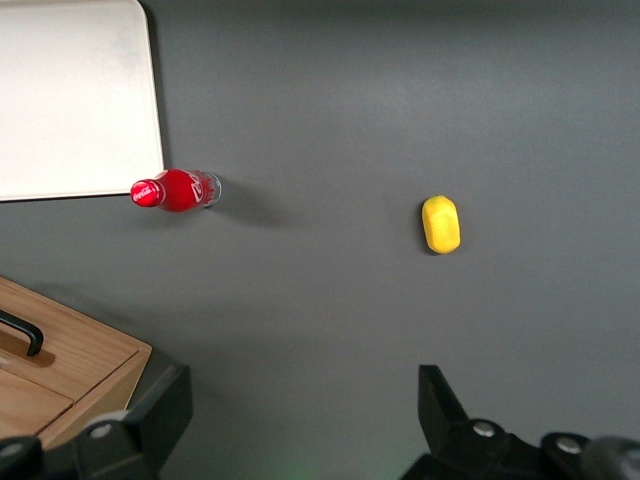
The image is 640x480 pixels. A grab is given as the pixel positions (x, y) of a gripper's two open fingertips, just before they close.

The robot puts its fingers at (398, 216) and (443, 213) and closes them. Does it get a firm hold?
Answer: No

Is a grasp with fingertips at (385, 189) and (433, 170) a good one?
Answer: No

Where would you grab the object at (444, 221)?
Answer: [[413, 225], [460, 222]]

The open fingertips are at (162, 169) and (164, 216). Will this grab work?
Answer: Yes

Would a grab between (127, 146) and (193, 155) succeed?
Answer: No

